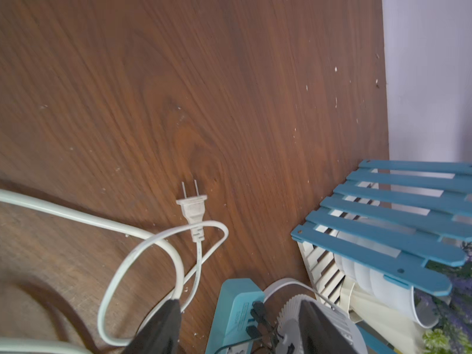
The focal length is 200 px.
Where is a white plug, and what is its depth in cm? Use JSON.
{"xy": [191, 204], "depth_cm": 20.2}
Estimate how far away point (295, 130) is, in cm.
27.7
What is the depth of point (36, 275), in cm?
15.4
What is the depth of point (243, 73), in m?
0.22
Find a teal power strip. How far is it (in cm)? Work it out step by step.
Position in the image: (241, 291)
Opposite edges: (214, 313), (257, 323)
Span in pixels = √((257 − 214)² + (323 − 313)²) = 44 px
Actual span ≈ 5.6 cm
Distance from the camera = focal length × actual span ÷ span in pixels = 200 × 5.6 ÷ 44 = 25.5 cm
